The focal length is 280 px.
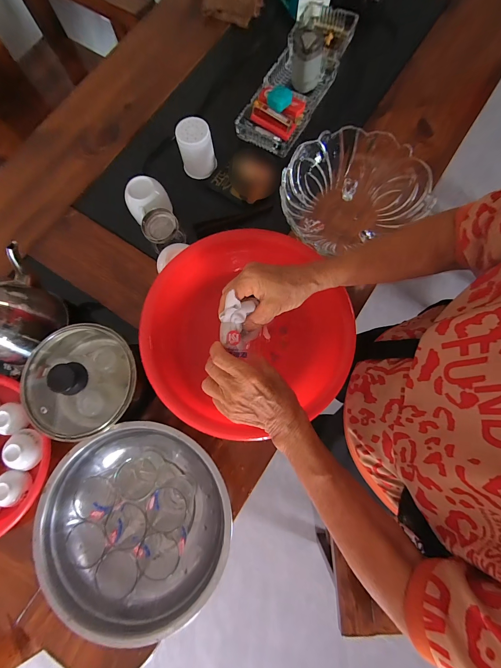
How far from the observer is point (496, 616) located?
18.3 cm

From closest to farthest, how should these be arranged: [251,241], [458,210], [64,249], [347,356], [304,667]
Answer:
[458,210], [347,356], [251,241], [64,249], [304,667]

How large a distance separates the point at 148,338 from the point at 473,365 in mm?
384

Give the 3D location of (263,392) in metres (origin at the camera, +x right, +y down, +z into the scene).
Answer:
(0.014, 0.064, 0.310)

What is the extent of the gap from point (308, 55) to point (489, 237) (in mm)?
530

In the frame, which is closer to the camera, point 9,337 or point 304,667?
point 9,337

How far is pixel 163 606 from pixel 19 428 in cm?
34.4

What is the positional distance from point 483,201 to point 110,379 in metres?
0.53

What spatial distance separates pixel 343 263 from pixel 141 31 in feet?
2.29

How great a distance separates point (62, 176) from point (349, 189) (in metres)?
0.58

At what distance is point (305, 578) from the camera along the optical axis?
104.6 cm

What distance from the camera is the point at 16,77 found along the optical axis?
96.3 cm

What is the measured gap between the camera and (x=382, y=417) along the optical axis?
14.01 inches

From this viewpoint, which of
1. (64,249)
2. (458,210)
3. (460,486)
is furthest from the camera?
(64,249)

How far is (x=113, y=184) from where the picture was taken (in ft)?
1.89

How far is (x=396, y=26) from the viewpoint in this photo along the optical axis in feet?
2.27

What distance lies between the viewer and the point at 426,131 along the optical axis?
580mm

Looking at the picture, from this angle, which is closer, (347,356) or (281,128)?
(347,356)

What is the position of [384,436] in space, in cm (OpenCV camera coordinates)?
(16.6, 12.7, 35.1)

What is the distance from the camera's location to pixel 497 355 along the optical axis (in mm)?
230

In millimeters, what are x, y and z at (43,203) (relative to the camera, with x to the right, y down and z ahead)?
(-419, -265, 575)

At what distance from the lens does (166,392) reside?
0.40 metres

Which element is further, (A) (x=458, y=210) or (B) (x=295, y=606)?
(B) (x=295, y=606)
